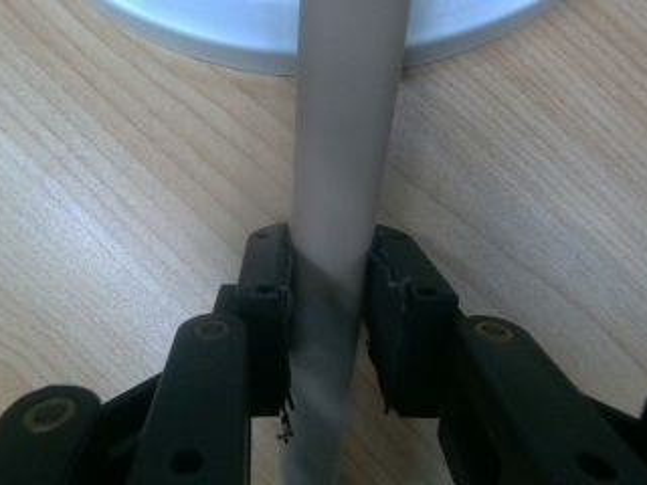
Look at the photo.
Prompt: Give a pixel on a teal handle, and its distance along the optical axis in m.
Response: not in the image

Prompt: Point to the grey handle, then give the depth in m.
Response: [340, 201], 0.078 m

